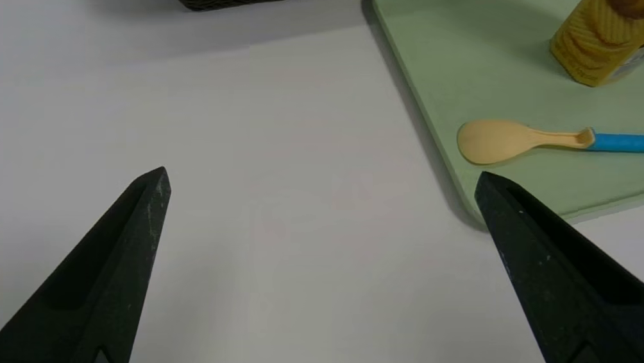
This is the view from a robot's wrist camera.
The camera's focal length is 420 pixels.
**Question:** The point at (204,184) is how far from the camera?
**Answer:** 12.1 in

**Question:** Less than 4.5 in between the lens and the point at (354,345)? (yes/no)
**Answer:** no

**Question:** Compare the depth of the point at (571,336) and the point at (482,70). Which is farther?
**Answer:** the point at (482,70)

